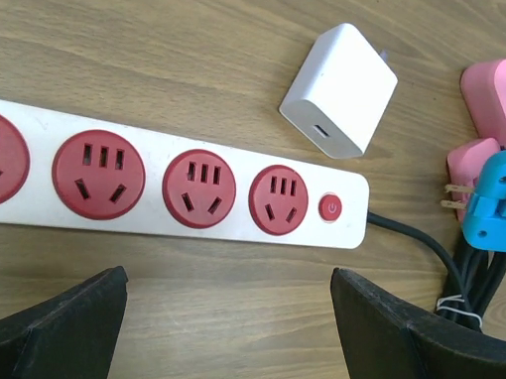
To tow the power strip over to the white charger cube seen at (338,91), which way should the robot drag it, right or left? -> right
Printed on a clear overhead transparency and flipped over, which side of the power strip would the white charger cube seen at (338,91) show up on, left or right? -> left
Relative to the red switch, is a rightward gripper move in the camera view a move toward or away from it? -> toward
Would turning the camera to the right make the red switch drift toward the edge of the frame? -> no
